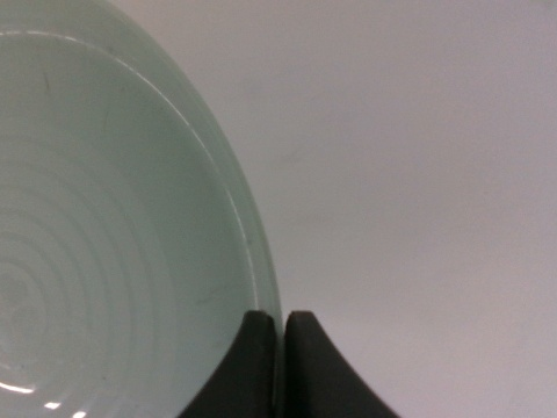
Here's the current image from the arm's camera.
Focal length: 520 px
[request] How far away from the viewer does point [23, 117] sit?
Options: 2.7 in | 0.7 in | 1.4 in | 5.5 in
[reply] 5.5 in
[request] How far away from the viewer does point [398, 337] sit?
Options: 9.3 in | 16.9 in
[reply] 9.3 in
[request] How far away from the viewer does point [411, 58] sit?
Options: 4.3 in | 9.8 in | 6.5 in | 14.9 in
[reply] 9.8 in
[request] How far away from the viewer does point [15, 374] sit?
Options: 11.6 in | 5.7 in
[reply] 5.7 in
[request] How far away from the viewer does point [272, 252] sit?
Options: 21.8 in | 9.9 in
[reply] 9.9 in
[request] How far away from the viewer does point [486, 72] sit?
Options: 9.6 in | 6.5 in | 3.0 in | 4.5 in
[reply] 9.6 in
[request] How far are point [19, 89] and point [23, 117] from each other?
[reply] 0.3 in.
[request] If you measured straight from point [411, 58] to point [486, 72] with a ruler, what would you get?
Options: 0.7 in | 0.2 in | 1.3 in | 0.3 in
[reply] 1.3 in
